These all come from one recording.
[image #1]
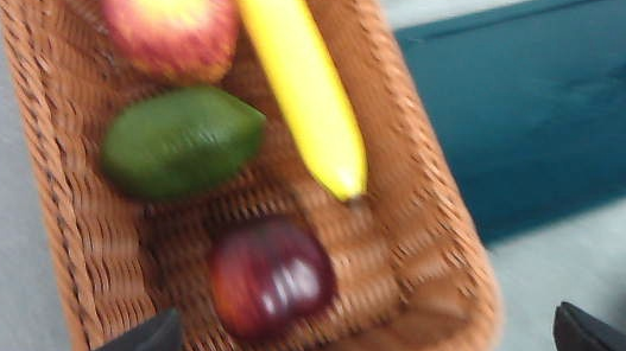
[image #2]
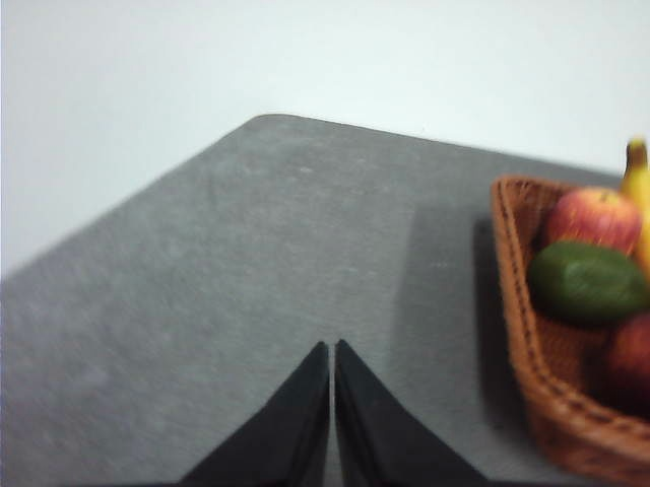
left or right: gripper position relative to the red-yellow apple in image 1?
right
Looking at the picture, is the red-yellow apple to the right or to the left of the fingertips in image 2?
right
